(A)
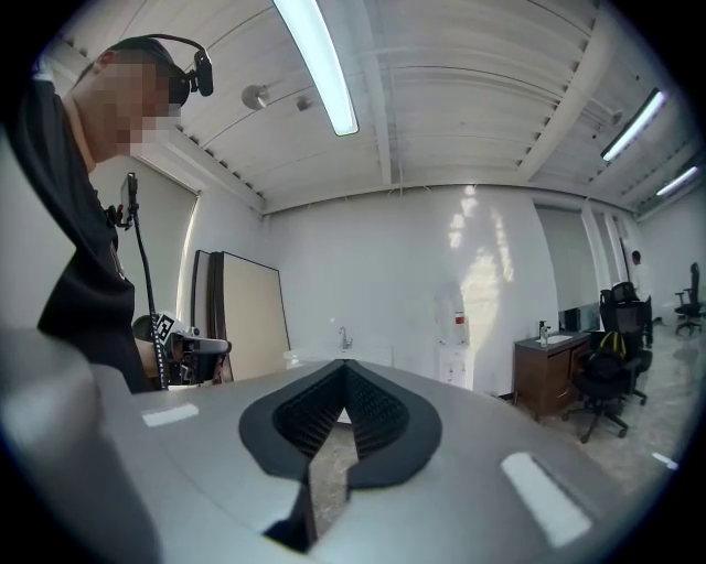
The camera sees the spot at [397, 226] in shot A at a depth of 6.6 ft.
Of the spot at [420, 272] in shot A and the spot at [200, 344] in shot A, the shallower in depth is the spot at [200, 344] in shot A.
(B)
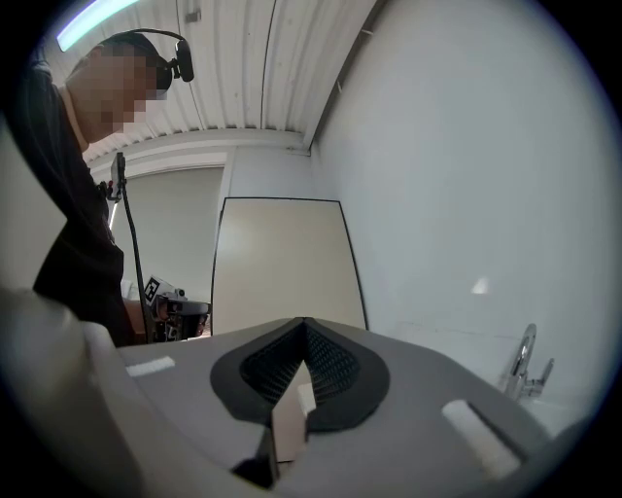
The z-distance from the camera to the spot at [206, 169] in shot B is 5.1 ft.
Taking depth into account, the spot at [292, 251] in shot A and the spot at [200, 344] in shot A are 7.2 ft apart.
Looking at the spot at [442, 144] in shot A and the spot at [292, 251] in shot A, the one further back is the spot at [292, 251] in shot A.
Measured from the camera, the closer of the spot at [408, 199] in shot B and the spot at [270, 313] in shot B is the spot at [408, 199] in shot B.
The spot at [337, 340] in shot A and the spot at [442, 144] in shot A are 8.6 ft apart.
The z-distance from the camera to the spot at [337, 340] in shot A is 6.4 ft.
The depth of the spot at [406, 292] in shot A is 6.0 ft.
